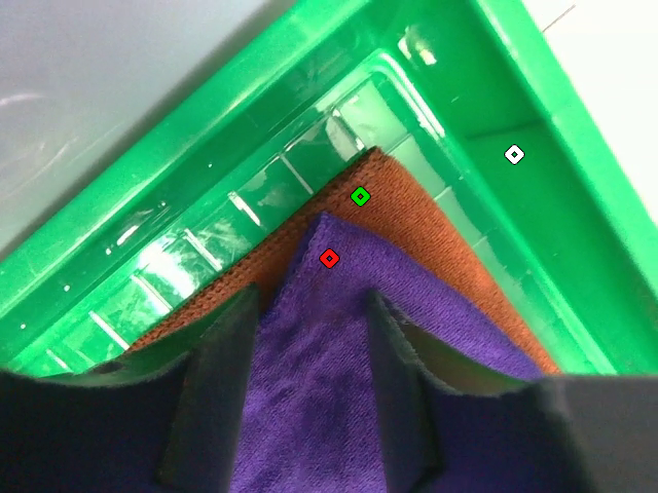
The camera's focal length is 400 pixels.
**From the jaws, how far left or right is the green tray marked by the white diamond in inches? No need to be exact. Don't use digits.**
right three inches

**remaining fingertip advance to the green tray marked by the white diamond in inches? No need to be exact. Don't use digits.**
one inch

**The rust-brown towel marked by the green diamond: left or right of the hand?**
right

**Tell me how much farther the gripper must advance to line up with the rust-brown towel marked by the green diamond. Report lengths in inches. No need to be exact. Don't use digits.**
one inch

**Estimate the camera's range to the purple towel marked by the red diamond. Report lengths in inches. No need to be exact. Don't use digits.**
six inches

